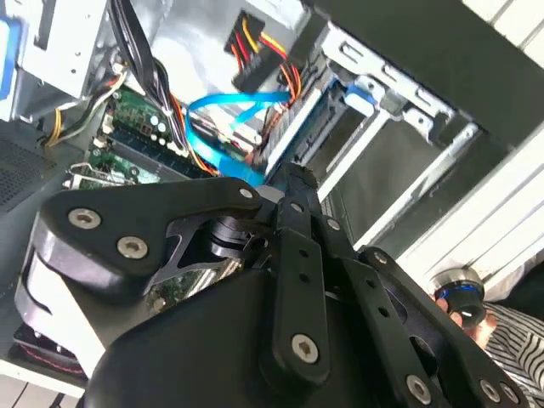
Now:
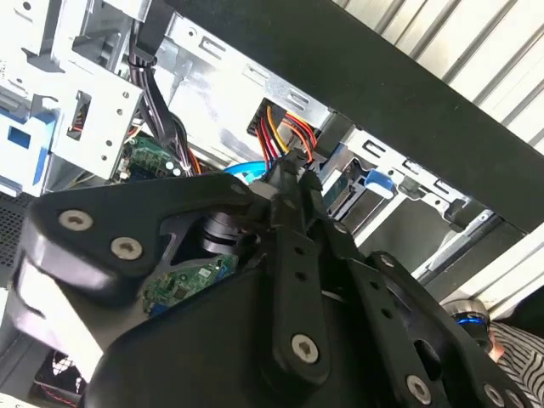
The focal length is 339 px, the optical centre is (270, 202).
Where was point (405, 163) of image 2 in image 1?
[384, 69]
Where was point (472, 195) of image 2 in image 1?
[454, 107]
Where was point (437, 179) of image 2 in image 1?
[417, 88]
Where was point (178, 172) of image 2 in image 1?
[163, 128]
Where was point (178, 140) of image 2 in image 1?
[159, 83]
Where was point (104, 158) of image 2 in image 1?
[73, 72]
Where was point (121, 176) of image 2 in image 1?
[105, 130]
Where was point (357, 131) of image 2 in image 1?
[332, 29]
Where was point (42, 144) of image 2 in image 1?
[7, 52]
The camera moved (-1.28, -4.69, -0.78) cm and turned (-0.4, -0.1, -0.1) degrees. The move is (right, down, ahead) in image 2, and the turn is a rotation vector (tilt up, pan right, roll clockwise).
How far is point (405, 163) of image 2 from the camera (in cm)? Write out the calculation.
Match in image 1: (384, 69)
Lens distortion: small
Corrected for the turn = (384, 69) rotated by (0.4, 0.1, 0.1) degrees = (385, 66)
Shift in y = 66 − 163 = -97 px
Pixels from centre = 66 − 202 = -136 px
Depth = (focal length × move down − pixels from centre × move ahead) ÷ shift = (339 × (-4.69) − (-136) × (-0.78)) ÷ (-97) = (-1589.91 − 106.08) ÷ (-97) = -1695.99 ÷ (-97) = 17.5 cm
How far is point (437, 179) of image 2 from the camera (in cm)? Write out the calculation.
Match in image 1: (417, 88)
Lens distortion: small
Corrected for the turn = (417, 88) rotated by (0.4, 0.1, 0.1) degrees = (418, 86)
Shift in y = 86 − 179 = -93 px
Pixels from centre = 86 − 202 = -116 px
Depth = (focal length × move down − pixels from centre × move ahead) ÷ shift = (339 × (-4.69) − (-116) × (-0.78)) ÷ (-93) = (-1589.91 − 90.48) ÷ (-93) = -1680.39 ÷ (-93) = 18.1 cm
